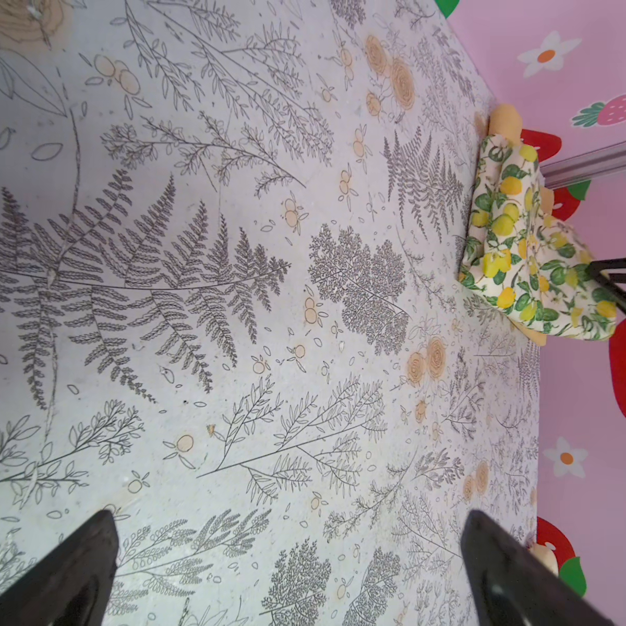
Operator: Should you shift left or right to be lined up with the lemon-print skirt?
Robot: right
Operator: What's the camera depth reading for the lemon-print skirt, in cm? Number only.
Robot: 38.9
